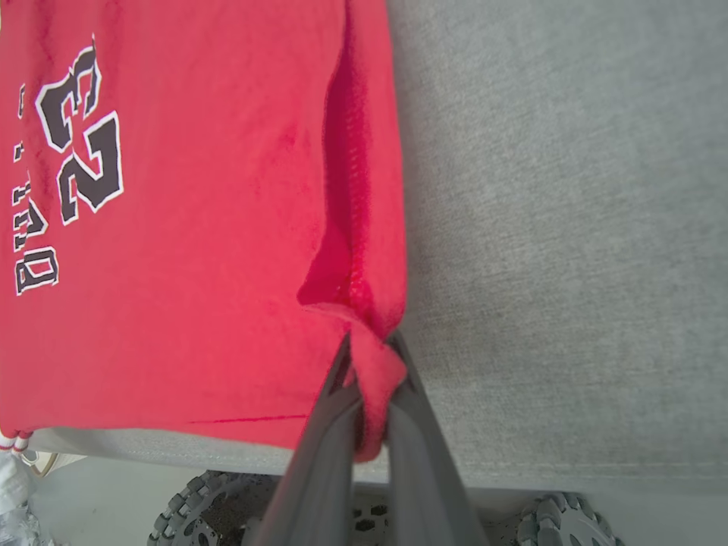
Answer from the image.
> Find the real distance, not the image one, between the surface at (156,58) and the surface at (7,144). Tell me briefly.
It's about 180 millimeters.
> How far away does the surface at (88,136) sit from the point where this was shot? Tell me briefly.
200 millimeters or so.
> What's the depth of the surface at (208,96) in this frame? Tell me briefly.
About 155 millimeters.
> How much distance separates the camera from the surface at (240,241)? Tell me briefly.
149 millimeters from the camera.
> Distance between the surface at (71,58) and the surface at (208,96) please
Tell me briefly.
Approximately 121 millimeters.
